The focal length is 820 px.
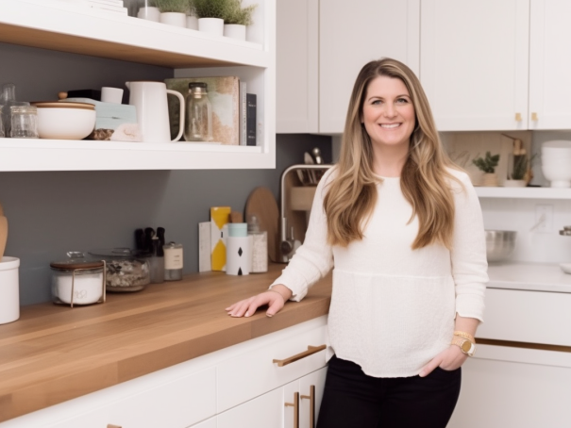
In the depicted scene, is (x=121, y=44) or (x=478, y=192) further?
(x=478, y=192)

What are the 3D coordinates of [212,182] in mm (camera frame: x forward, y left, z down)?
(3216, 282, -123)

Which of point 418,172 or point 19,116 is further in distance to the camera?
point 418,172

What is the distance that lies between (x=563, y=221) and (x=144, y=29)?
2276 mm

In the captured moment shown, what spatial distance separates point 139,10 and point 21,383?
1.29 meters

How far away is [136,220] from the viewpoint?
2812 millimetres

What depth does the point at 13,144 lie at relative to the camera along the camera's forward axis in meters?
1.89

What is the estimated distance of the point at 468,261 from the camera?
7.89ft

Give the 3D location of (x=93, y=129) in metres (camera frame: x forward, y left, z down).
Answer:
(2.20, 0.51, -0.22)

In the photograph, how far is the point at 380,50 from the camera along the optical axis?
142 inches

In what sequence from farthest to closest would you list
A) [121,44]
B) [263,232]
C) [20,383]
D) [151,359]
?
[263,232]
[121,44]
[151,359]
[20,383]

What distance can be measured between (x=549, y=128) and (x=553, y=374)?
997mm

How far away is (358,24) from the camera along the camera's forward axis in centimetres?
363

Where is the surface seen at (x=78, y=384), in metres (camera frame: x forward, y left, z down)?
(1.64, 0.41, 0.33)

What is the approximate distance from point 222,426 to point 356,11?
2.16m

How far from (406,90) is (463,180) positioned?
31cm

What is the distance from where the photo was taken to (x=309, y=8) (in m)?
3.73

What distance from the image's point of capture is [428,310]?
236cm

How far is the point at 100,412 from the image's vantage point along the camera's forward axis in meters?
1.71

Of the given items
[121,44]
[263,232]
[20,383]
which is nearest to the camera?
[20,383]

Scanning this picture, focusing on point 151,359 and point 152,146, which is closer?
point 151,359

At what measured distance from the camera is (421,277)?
236 cm

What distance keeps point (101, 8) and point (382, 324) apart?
1.15 metres
